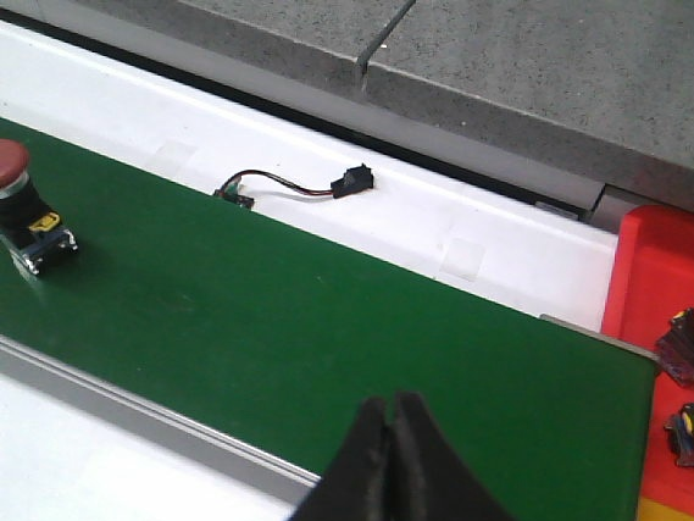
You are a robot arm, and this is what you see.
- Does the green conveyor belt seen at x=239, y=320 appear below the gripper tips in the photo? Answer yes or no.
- No.
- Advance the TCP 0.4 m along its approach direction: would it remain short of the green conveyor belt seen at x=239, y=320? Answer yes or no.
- No.
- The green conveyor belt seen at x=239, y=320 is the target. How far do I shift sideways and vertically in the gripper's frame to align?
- 94 mm left / 81 mm down.
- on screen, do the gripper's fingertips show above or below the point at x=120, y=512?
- Above.
